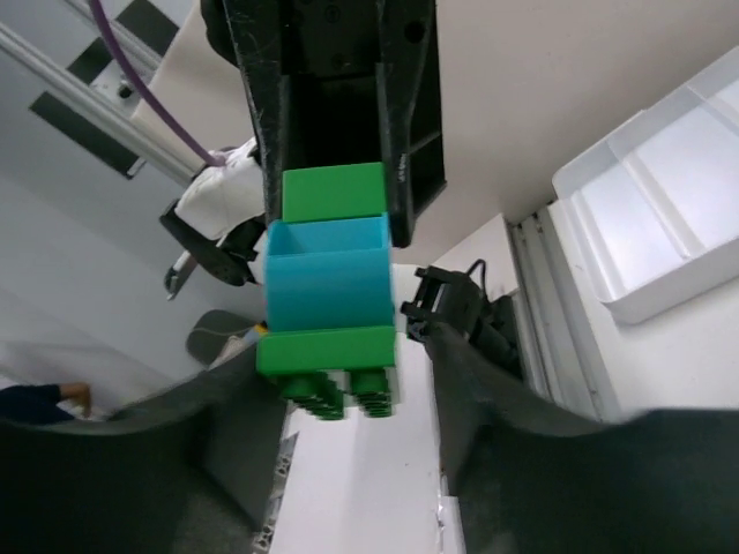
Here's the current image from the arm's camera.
1. Confirm or deny: the teal plastic brick seen at (327, 268) is wider than 2 cm.
Yes
2. Measure longest side of the small dark green plastic brick seen at (337, 191). Report lengths in cm.
Approximately 3.0 cm
3. What depth does the camera see the white tray seen at (650, 196) at in cm?
Approximately 51.6 cm
